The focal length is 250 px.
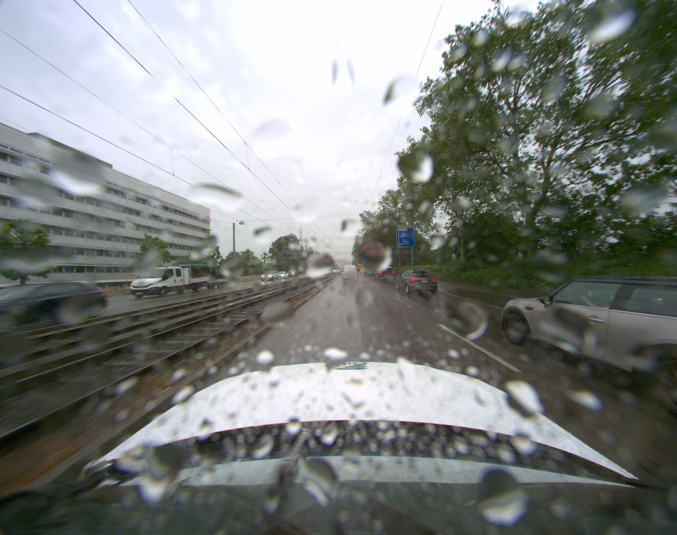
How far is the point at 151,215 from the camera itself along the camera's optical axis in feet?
217

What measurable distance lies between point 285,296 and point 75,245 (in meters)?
57.7

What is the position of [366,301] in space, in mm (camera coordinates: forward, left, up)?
(11299, -1025, -1580)

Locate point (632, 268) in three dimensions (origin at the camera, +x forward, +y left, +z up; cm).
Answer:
(909, -1039, -10)

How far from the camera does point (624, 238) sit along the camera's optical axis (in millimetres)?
11548

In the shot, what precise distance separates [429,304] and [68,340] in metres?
13.7

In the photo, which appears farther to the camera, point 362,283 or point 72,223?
point 72,223

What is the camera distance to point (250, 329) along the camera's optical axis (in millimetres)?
6467

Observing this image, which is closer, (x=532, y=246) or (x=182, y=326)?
(x=182, y=326)

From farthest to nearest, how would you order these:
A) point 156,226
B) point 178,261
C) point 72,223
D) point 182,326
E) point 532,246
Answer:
point 156,226 → point 178,261 → point 72,223 → point 532,246 → point 182,326

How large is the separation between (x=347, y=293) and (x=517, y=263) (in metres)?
14.5

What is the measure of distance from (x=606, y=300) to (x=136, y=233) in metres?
80.0

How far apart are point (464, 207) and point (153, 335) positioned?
30985mm

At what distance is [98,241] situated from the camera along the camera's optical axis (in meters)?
52.8

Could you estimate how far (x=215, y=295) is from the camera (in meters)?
17.0

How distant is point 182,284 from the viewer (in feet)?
65.8

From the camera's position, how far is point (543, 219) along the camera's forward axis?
13.7 m

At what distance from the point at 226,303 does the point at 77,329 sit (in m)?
5.80

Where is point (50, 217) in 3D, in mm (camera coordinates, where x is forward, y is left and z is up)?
(44638, 51558, 8355)

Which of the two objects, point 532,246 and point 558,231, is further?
point 532,246

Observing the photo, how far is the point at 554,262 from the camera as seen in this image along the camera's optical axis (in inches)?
545

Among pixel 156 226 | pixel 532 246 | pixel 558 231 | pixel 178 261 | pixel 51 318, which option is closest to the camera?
pixel 51 318

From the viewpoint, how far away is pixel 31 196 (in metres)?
42.0
